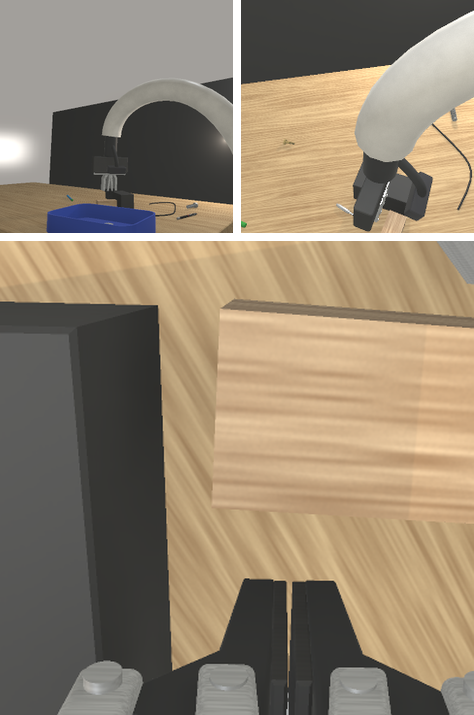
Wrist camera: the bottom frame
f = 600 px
Q1. Which sits further from the lens, the box at (27, 514) or point (390, 243)?
[a] the box at (27, 514) [b] point (390, 243)
A1. b

Q2. the depth at the block at (423, 416)?
[a] 17.5 cm [b] 9.2 cm [c] 63.3 cm [d] 33.3 cm
A2. b

Q3. From the camera, how far is point (111, 283)?
[a] 27.4 cm [b] 5.9 cm [c] 12.7 cm
A3. c

